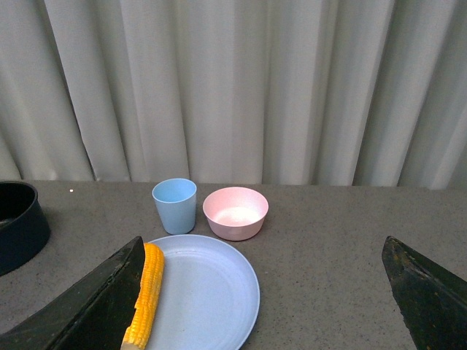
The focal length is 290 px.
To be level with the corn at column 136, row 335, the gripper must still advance 12.0 centimetres.
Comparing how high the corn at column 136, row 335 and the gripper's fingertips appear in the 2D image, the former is lower.
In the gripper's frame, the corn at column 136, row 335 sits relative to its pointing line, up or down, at 25.2 centimetres down.
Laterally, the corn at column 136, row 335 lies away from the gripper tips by 12.0 centimetres left.
